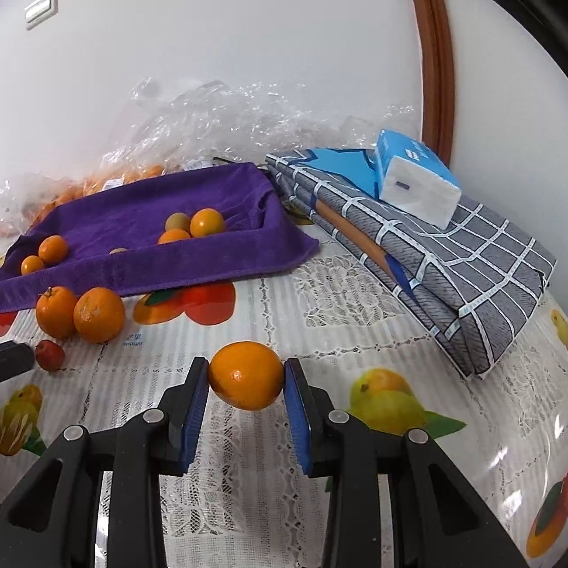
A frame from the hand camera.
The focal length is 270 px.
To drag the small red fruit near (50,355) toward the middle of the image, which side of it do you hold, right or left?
Right.

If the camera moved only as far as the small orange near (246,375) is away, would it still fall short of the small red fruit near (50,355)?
Yes.

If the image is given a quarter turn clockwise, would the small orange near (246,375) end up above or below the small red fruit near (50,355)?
Below.

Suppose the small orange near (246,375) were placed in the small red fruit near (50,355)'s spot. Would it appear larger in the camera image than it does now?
No.

